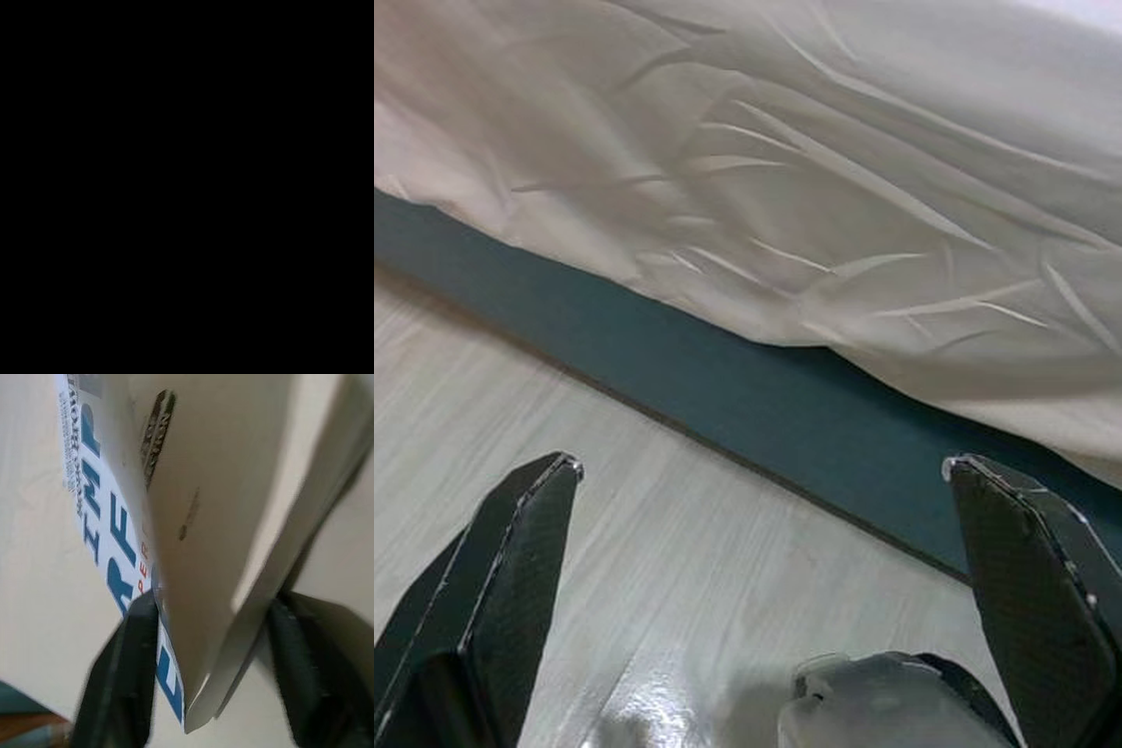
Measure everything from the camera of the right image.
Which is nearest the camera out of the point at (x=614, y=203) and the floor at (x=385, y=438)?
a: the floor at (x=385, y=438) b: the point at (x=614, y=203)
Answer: b: the point at (x=614, y=203)
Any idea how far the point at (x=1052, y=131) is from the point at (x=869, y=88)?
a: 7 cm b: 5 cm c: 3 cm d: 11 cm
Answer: a: 7 cm
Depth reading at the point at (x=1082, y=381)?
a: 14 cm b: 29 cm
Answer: b: 29 cm
